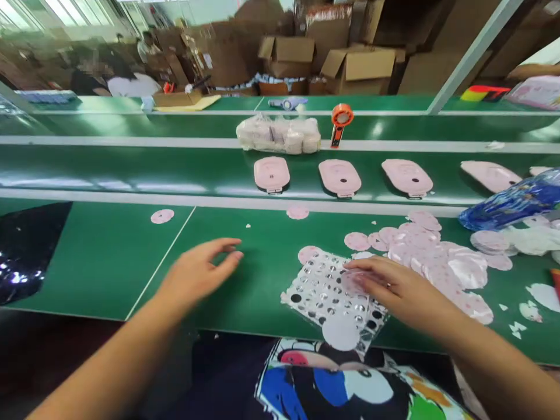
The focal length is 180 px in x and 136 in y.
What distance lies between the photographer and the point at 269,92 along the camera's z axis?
6.016ft

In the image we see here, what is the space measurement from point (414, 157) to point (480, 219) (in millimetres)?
351

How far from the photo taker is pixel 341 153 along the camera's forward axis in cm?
60.1

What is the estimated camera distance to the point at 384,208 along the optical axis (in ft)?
1.39

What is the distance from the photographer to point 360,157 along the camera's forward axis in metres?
0.58

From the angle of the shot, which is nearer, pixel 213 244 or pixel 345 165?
pixel 213 244

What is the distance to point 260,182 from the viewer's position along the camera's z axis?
1.614 feet

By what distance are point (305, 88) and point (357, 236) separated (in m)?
2.24

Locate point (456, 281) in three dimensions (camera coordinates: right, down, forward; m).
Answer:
(0.301, 0.160, 0.298)

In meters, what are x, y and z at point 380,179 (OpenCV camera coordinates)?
(0.282, -0.115, 0.501)

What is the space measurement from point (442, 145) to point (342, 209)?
54.0 centimetres

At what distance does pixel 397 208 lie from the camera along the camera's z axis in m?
0.42

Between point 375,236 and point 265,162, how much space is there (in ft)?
1.28

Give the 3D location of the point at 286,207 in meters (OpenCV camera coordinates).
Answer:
(0.016, -0.009, 0.437)

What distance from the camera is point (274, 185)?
18.86 inches

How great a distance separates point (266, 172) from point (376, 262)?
39.0 centimetres

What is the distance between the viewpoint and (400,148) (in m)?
0.61

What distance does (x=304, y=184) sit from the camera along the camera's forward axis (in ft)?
1.68

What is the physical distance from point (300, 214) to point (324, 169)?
201 millimetres
